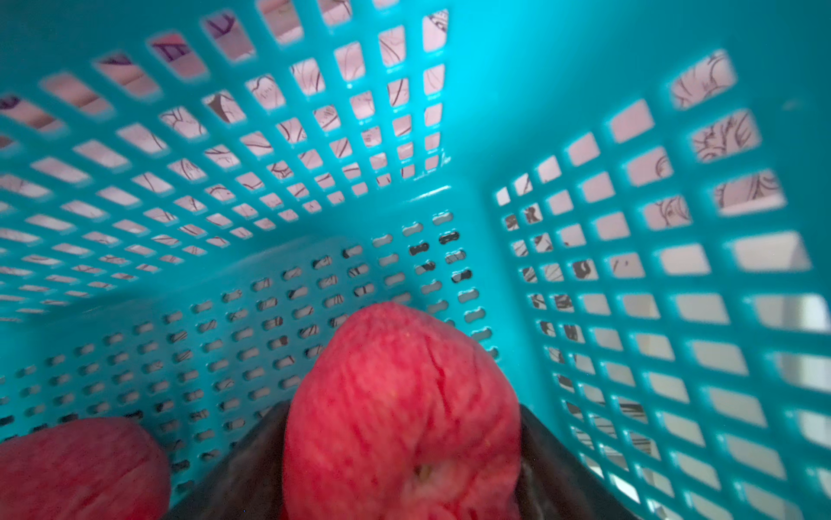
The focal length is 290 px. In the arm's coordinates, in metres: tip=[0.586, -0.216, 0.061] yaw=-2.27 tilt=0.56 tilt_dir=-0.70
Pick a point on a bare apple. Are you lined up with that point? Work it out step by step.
Bare apple: at (401, 404)
Going straight down, the gripper lands at: (402, 419)
Error right in the picture ~ -0.001 m
Error up in the picture ~ 0.016 m
Picture right, in the arm's axes = (cos(yaw), sin(yaw)) = (cos(-2.27), sin(-2.27)) = (-0.644, -0.765)
Picture up, in the arm's axes = (-sin(yaw), cos(yaw)) = (0.765, -0.644)
Move = error right * picture right + error up * picture up = -0.001 * (-0.644, -0.765) + 0.016 * (0.765, -0.644) = (0.013, -0.010) m
New position = tip + move = (0.586, -0.216) + (0.013, -0.010) = (0.599, -0.226) m
Distance to move = sqrt(0.013**2 + (-0.010)**2) = 0.016 m
Lined up (within 0.02 m)? 0.016 < 0.02, so yes
